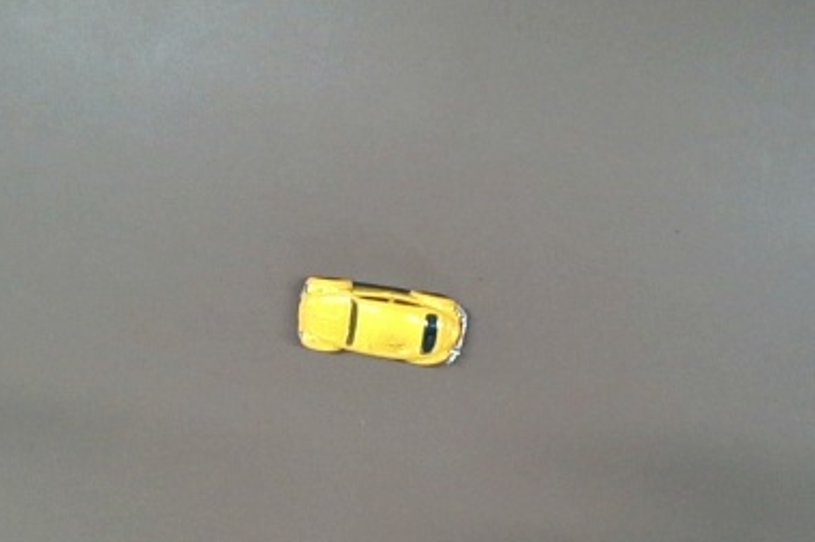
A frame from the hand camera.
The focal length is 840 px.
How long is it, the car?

108 millimeters

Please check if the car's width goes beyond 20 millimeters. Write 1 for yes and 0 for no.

1

